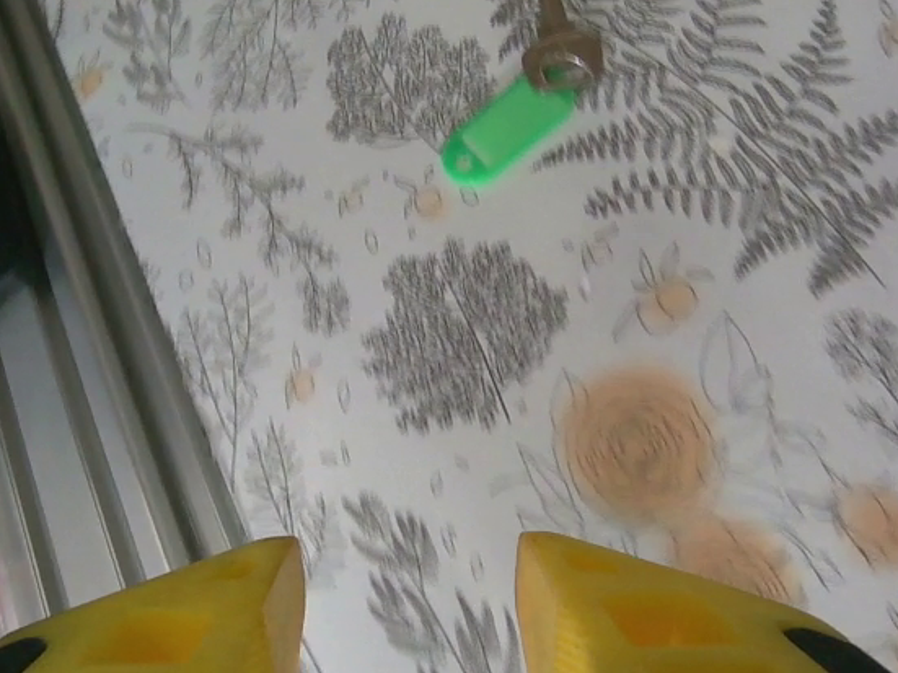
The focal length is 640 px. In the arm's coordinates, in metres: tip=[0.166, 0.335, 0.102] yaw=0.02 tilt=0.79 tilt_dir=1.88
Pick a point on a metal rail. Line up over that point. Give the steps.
Metal rail: pixel (57, 343)
Where the gripper would land: (496, 548)
Offset right in the image ~ -0.160 m
Offset up in the image ~ 0.073 m
Image right, in the arm's axes = (cos(yaw), sin(yaw)) = (cos(0.02), sin(0.02)) = (1.000, 0.020)
Image up, in the arm's axes = (-sin(yaw), cos(yaw)) = (-0.020, 1.000)
Move = offset right * image right + offset up * image up = -0.160 * (1.000, 0.020) + 0.073 * (-0.020, 1.000) = (-0.161, 0.070) m
Target = tip + move = (0.166, 0.335) + (-0.161, 0.070) = (0.005, 0.405) m
Distance to move = sqrt((-0.161)**2 + 0.070**2) = 0.176 m
Lined up before moving (within 0.02 m)? 0.176 >= 0.02, so no
